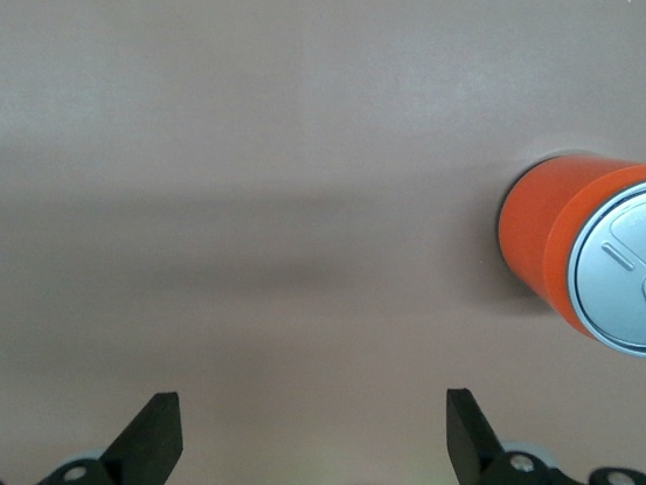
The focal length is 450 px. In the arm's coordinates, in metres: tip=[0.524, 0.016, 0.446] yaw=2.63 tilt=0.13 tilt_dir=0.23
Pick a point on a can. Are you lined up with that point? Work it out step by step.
Can: pixel (610, 236)
Going straight down, the gripper lands at: (364, 208)
Gap right in the image ≈ 0.225 m
Gap up in the image ≈ 0.004 m
Image right, in the arm's axes = (cos(yaw), sin(yaw)) = (cos(2.63), sin(2.63)) = (-0.872, 0.490)
Image up, in the arm's axes = (-sin(yaw), cos(yaw)) = (-0.490, -0.872)
Move = gap right · image right + gap up · image up = 0.225 · (-0.872, 0.490) + 0.004 · (-0.490, -0.872) = (-0.198, 0.107) m
Target = tip + move = (0.524, 0.016) + (-0.198, 0.107) = (0.326, 0.123) m
Length of the move = √((-0.198)² + 0.107²) = 0.225 m
Lined up (within 0.02 m)? 0.225 ≥ 0.02, so no
